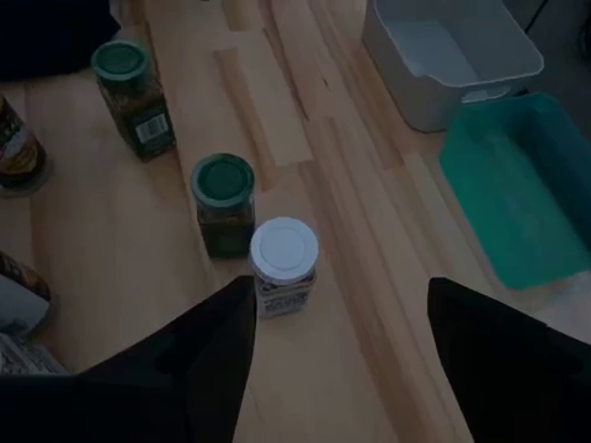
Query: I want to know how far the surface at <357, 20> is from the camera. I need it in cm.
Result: The surface at <357, 20> sits about 53.7 centimeters away.
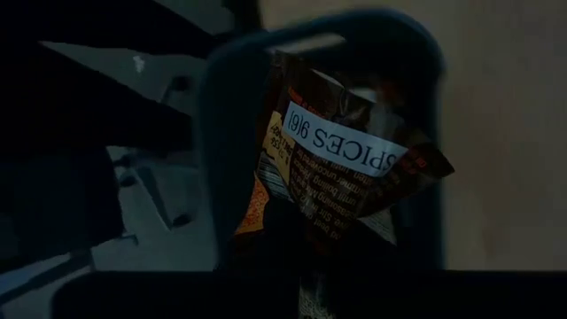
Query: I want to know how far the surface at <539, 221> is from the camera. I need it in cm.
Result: The surface at <539, 221> sits about 13.2 centimeters away.
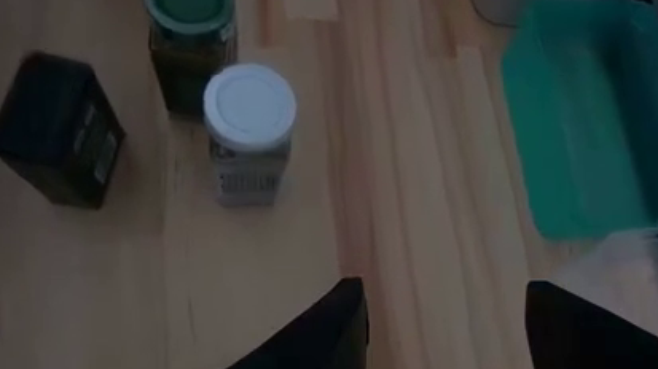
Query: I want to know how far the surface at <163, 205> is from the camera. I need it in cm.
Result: The surface at <163, 205> sits about 35.2 centimeters away.
